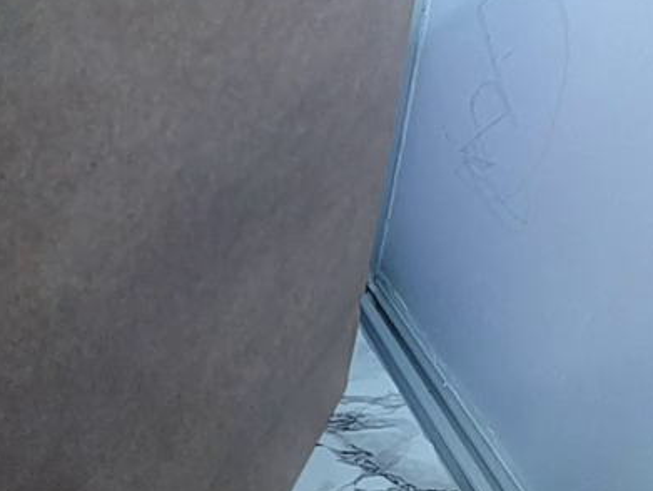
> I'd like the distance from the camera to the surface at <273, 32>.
The surface at <273, 32> sits 11.5 cm from the camera.
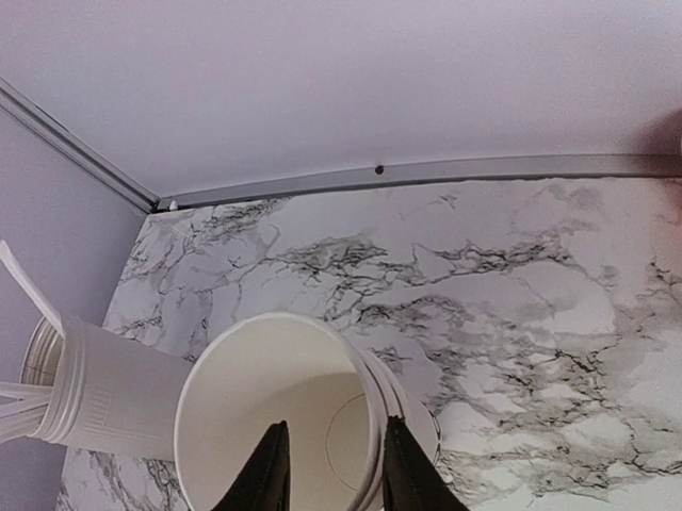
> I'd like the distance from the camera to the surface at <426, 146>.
The surface at <426, 146> sits 31.5 cm from the camera.
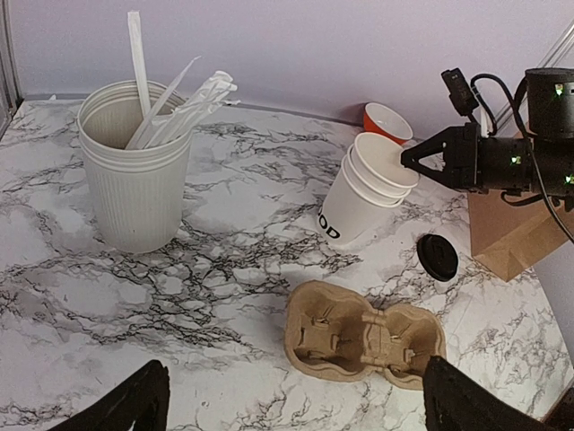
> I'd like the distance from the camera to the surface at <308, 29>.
The surface at <308, 29> sits 45.9 cm from the camera.
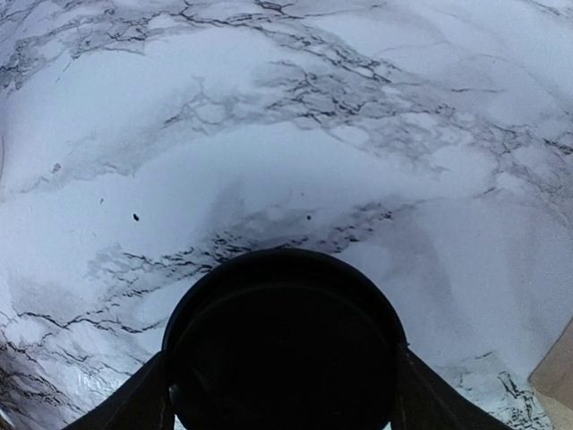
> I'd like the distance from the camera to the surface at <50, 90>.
The surface at <50, 90> sits 12.2 cm from the camera.
